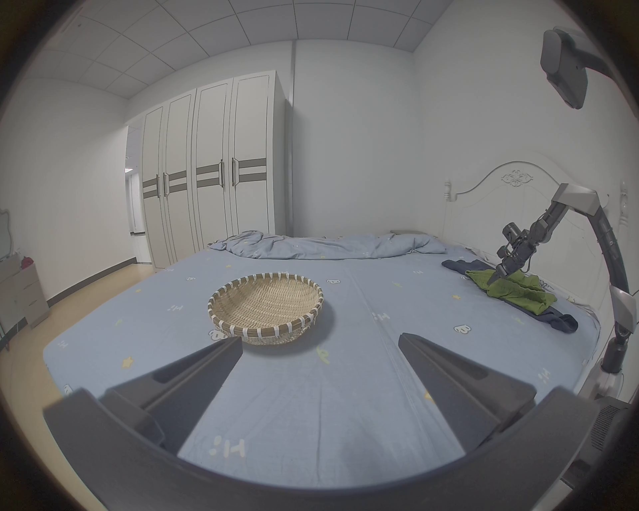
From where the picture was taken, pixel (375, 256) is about 92.1 cm away.
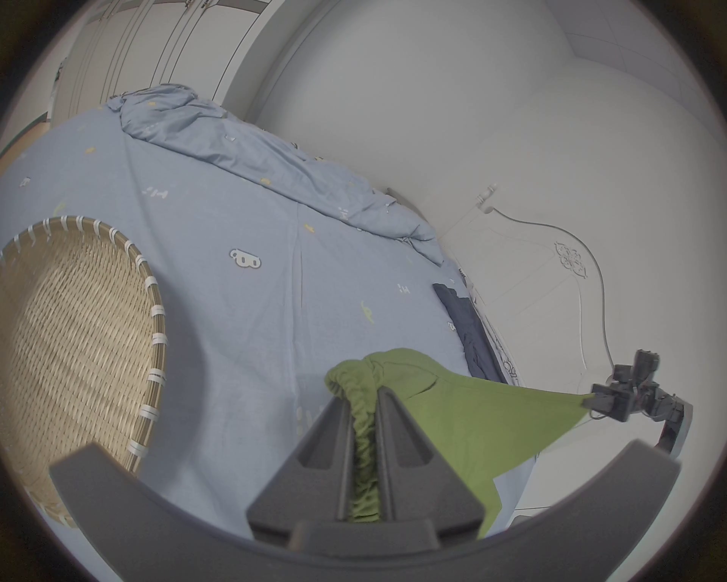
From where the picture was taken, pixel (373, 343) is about 34.8 cm away.
